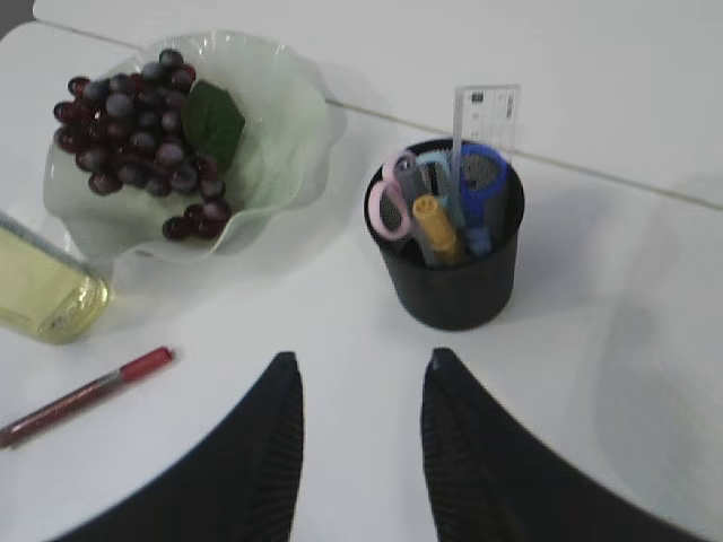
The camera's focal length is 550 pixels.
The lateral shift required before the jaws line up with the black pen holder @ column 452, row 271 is 0.048 m to the right.
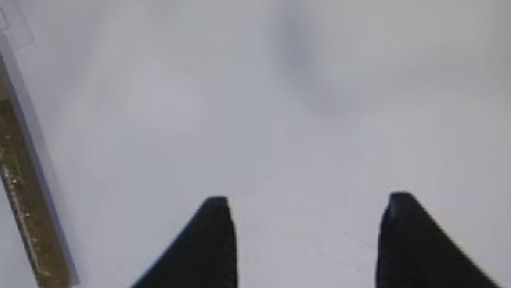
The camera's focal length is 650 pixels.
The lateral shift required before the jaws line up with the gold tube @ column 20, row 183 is 0.129 m to the left.
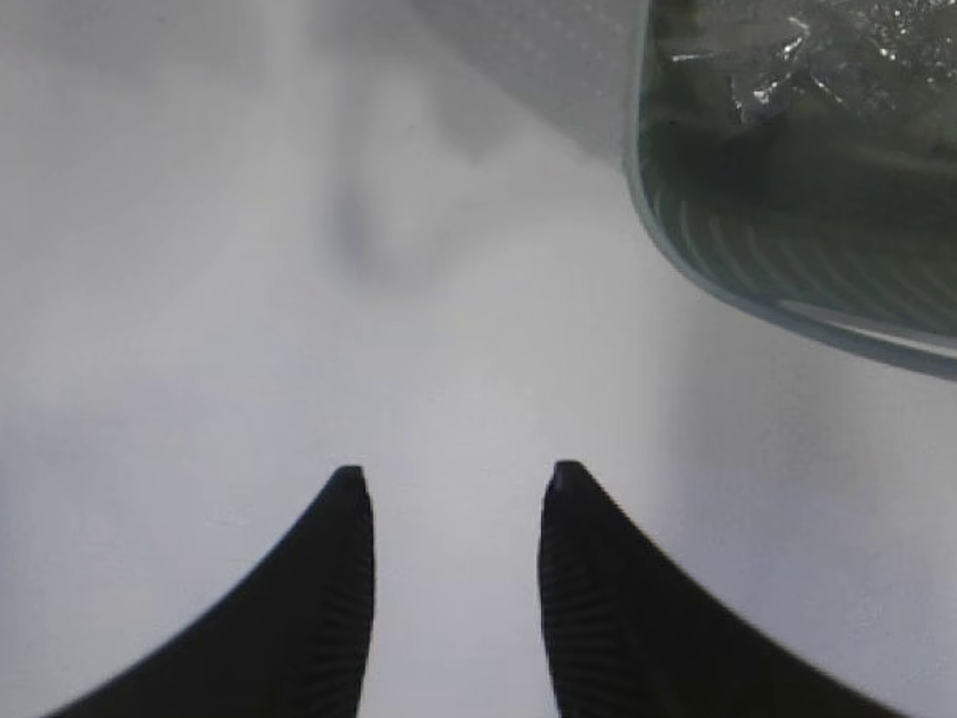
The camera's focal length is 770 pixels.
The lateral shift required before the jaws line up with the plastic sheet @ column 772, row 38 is 0.084 m to the right.
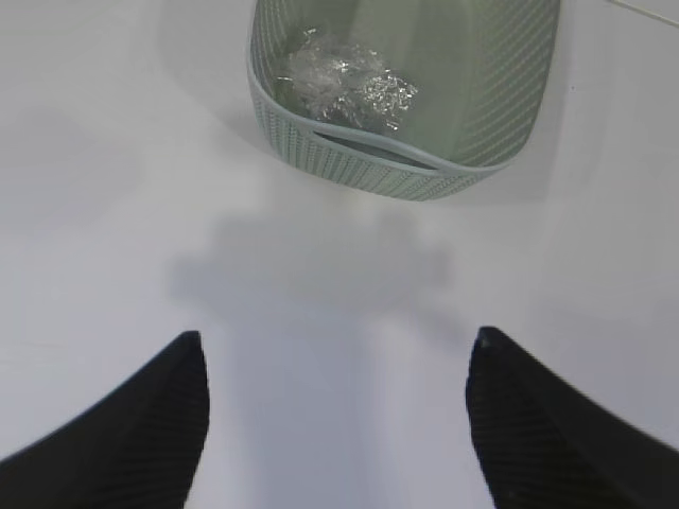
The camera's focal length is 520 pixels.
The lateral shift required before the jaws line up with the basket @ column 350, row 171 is 0.011 m to the right.
